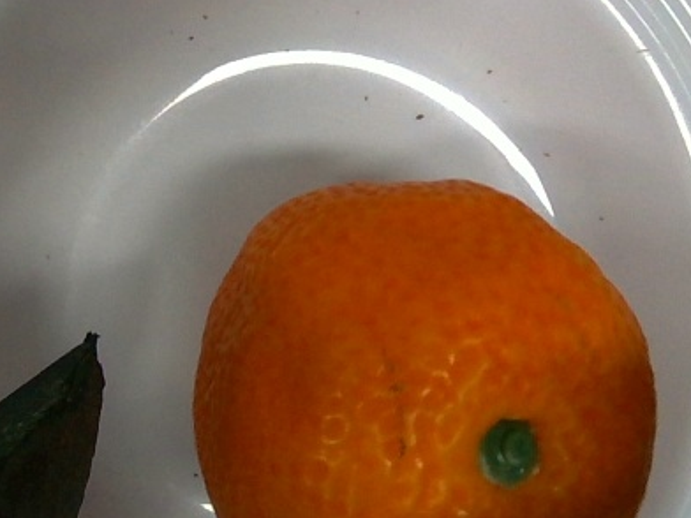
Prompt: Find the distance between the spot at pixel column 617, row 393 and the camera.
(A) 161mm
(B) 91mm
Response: B

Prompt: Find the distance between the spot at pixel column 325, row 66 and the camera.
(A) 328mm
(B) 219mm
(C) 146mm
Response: C

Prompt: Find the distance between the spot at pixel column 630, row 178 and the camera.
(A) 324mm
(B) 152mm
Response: B

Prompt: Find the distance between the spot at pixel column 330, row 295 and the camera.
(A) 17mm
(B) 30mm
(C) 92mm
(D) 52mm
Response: C

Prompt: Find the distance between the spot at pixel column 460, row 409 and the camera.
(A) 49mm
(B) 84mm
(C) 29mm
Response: B

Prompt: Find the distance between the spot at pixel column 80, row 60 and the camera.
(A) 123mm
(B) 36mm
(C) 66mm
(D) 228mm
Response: A

